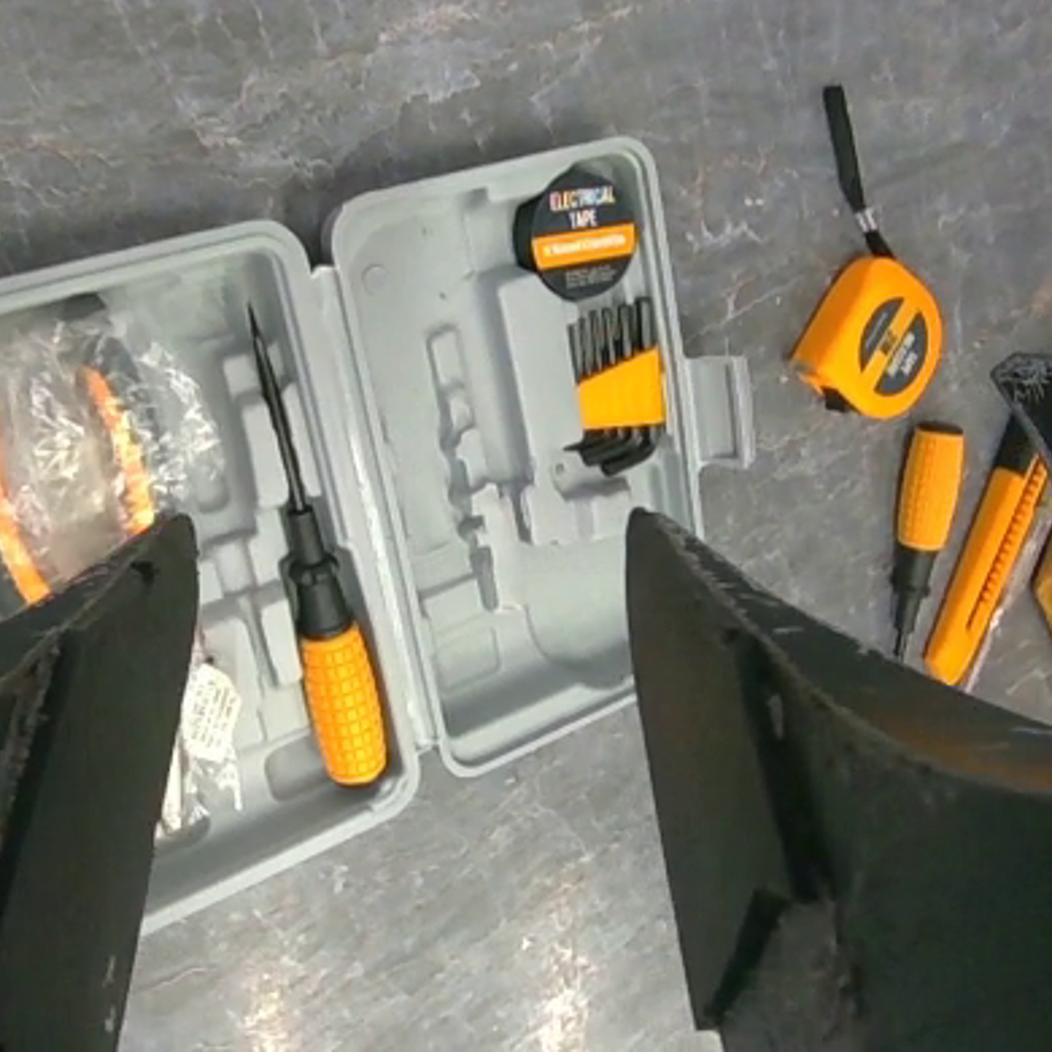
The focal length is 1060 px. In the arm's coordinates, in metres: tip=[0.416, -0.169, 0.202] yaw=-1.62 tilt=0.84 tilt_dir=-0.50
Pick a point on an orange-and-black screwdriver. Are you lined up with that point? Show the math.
Orange-and-black screwdriver: at (343, 699)
Where the gripper would land if lowered straight down: (154, 411)
Error right in the picture: about 0.058 m
Error up in the picture: about -0.096 m
Picture right, in the arm's axes = (cos(yaw), sin(yaw)) = (cos(-1.62), sin(-1.62)) = (-0.049, -0.999)
Picture up, in the arm's axes = (-sin(yaw), cos(yaw)) = (0.999, -0.049)
Move = error right * picture right + error up * picture up = 0.058 * (-0.049, -0.999) + (-0.096) * (0.999, -0.049) = (-0.099, -0.053) m
New position = tip + move = (0.416, -0.169) + (-0.099, -0.053) = (0.317, -0.222) m
Distance to move = sqrt((-0.099)^2 + (-0.053)^2) = 0.112 m
Lined up (within 0.02 m)? 0.112 >= 0.02, so no
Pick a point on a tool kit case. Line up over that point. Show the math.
Tool kit case: at (422, 349)
Where the gripper would land if lowered straight down: (154, 411)
Error right in the picture: about 0.091 m
Error up in the picture: about 0.014 m
Picture right, in the arm's axes = (cos(yaw), sin(yaw)) = (cos(-1.62), sin(-1.62)) = (-0.049, -0.999)
Picture up, in the arm's axes = (-sin(yaw), cos(yaw)) = (0.999, -0.049)
Move = error right * picture right + error up * picture up = 0.091 * (-0.049, -0.999) + 0.014 * (0.999, -0.049) = (0.010, -0.092) m
New position = tip + move = (0.416, -0.169) + (0.010, -0.092) = (0.426, -0.261) m
Distance to move = sqrt(0.010^2 + (-0.092)^2) = 0.093 m
Already lined up (within 0.02 m)? 0.093 >= 0.02, so no
